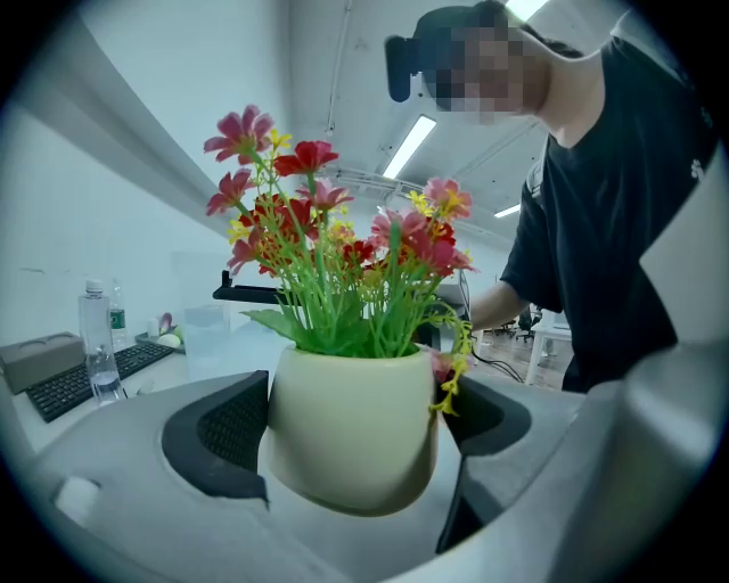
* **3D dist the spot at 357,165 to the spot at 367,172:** 0.4 m
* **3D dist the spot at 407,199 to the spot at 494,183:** 2.2 m
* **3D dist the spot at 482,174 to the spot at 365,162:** 2.5 m
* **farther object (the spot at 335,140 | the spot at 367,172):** The spot at 367,172
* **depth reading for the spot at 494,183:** 2.9 m
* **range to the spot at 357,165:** 2.8 m
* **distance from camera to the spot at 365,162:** 2.7 m
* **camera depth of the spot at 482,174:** 2.8 m
